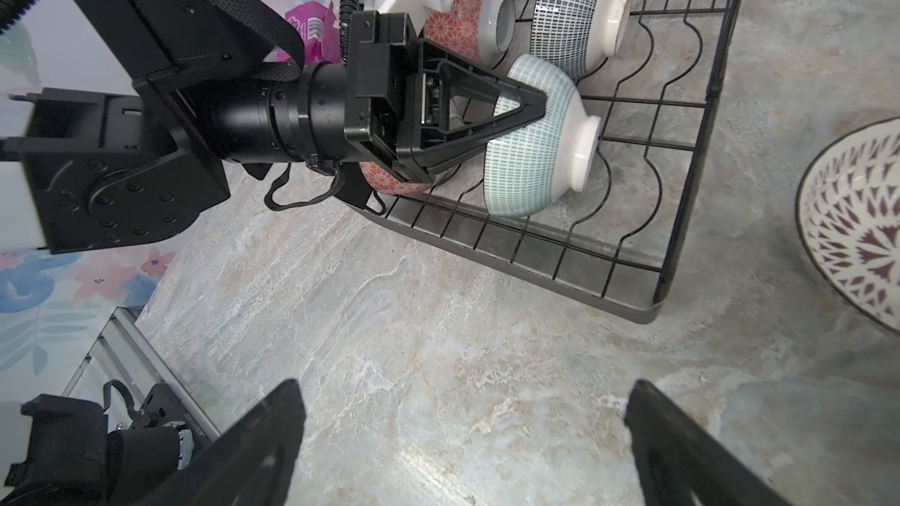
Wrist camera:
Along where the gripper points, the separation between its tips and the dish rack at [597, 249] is 173 mm.
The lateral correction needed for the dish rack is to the right.
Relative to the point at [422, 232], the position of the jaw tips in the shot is lower.
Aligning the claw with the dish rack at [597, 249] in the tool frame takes 103 mm right and 68 mm down.
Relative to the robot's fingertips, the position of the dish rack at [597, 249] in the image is higher.
